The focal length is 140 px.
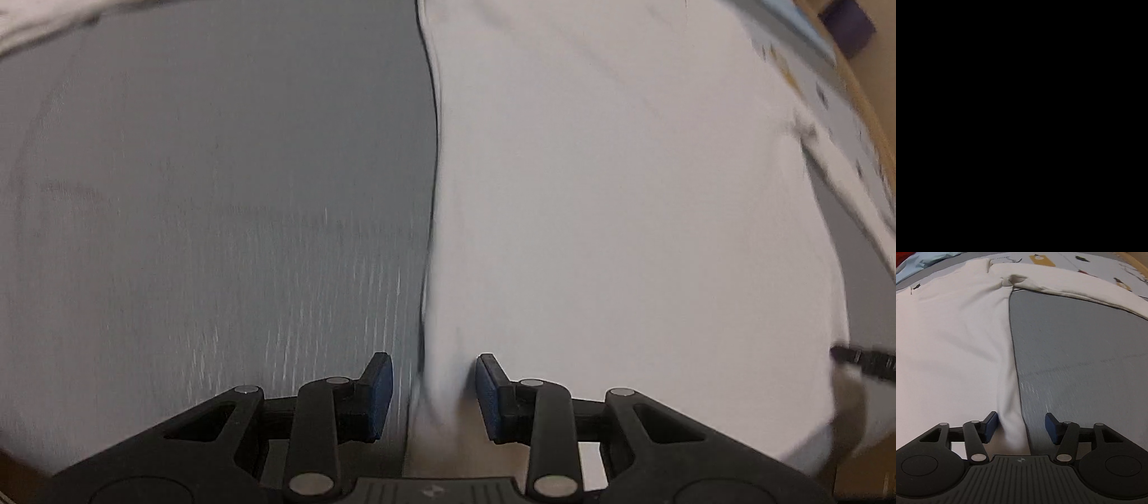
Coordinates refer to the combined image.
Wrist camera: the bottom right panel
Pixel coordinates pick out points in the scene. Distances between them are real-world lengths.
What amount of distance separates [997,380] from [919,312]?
28.5 centimetres

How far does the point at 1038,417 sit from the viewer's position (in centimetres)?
16.9

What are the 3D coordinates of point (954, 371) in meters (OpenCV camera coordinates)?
(-0.099, -0.009, 0.197)

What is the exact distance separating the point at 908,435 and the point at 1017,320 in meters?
0.26

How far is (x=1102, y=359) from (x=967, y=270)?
45.6 centimetres

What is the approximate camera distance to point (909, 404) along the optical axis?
17.8 cm

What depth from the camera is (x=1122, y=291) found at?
289 millimetres

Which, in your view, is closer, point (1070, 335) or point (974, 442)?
point (974, 442)

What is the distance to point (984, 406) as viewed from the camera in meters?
0.18

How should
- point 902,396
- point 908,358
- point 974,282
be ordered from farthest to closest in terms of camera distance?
point 974,282 → point 908,358 → point 902,396

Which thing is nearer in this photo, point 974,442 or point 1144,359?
point 974,442

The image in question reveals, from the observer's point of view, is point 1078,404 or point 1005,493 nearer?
point 1005,493

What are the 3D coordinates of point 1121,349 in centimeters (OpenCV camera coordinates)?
(17.3, -5.1, 20.7)

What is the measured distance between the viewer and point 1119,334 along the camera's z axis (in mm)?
220

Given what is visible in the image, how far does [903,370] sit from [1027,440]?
0.24 metres

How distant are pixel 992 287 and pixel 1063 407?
29.7cm

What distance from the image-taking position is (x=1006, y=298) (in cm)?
26.2

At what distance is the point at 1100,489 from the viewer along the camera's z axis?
1.36 inches

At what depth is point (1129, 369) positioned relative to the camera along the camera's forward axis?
0.627 feet

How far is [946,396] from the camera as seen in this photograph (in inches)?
7.20

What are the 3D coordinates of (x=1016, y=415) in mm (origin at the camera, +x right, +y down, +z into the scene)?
(-7, 44, 167)

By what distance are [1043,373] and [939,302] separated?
30.2cm

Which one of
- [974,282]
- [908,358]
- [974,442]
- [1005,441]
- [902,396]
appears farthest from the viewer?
[974,282]
